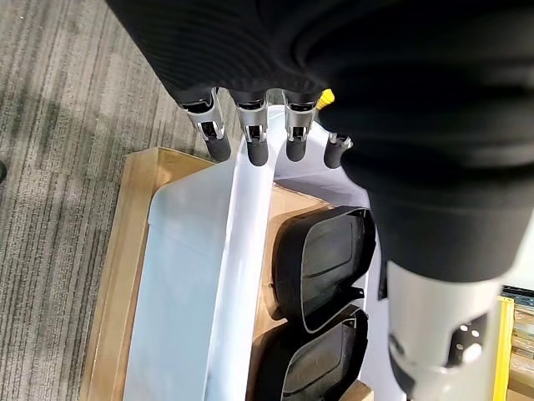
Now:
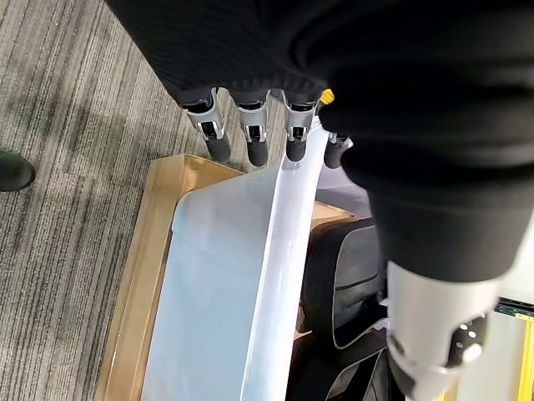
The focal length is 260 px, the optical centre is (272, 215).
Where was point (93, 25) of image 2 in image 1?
[61, 18]
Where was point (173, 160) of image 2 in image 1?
[147, 154]
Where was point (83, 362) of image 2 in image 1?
[67, 358]
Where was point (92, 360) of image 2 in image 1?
[75, 355]
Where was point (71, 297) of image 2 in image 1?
[50, 294]
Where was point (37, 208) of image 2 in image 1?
[10, 205]
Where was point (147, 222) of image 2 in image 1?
[124, 217]
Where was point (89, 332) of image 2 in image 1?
[71, 328]
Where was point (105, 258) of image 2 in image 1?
[84, 254]
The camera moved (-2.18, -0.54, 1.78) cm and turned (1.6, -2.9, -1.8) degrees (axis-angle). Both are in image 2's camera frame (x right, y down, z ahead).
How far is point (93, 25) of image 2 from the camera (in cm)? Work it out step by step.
Same point in image 1: (61, 18)
Lens distortion: small
With the camera's turn undone = (61, 18) rotated by (-1.6, 2.9, 1.8) degrees = (92, 30)
Parallax in y = 30 - 25 = 5 px, too small to triangulate
Estimated depth: about 61.6 cm
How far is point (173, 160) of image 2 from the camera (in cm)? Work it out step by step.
Same point in image 1: (147, 154)
Lens distortion: small
With the camera's turn undone = (147, 154) rotated by (-1.6, 2.9, 1.8) degrees = (165, 159)
Parallax in x = 165 - 173 = -8 px, too small to triangulate
Estimated depth: about 54.6 cm
